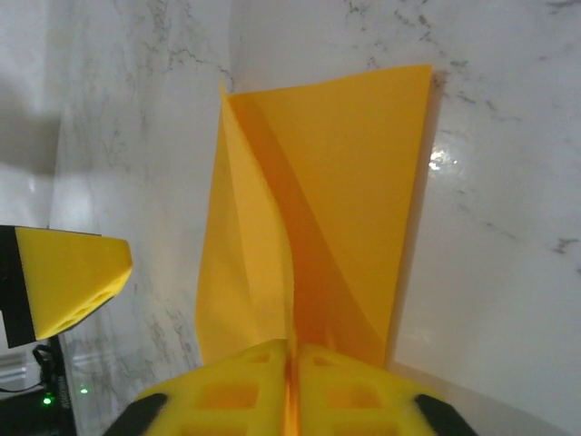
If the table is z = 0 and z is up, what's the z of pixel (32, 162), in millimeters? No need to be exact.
21 millimeters
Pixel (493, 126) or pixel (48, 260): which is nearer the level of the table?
Pixel (493, 126)
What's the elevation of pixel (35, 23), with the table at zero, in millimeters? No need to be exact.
29 millimeters
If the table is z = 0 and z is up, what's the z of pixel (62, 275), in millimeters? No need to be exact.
45 millimeters
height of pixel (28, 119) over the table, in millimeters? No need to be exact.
30 millimeters
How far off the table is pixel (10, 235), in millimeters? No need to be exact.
65 millimeters
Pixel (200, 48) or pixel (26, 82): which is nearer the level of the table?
Pixel (200, 48)
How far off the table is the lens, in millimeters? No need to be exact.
74 millimeters
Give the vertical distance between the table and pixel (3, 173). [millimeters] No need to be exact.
55 millimeters
